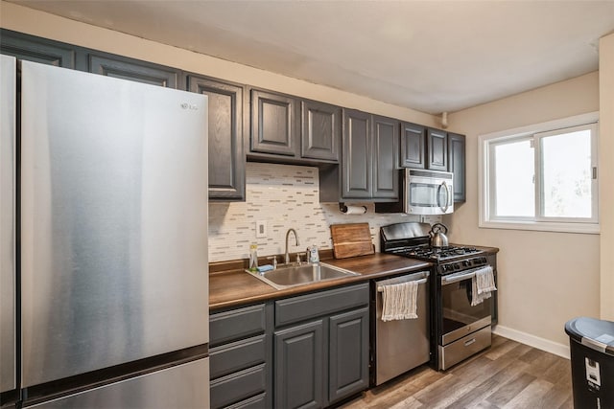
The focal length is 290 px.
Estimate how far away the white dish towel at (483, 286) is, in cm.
258.2
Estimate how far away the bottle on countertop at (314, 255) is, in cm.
229.9
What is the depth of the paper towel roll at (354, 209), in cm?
261.3
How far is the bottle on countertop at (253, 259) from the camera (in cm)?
212.1
